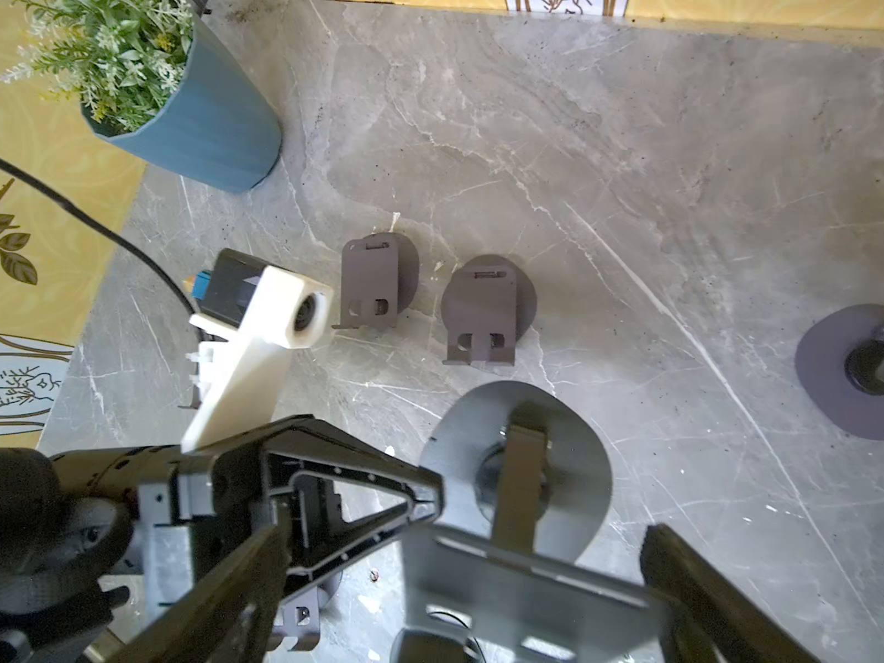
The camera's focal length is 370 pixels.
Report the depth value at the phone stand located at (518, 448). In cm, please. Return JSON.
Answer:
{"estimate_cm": 15}
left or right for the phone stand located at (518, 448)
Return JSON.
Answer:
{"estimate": "right"}
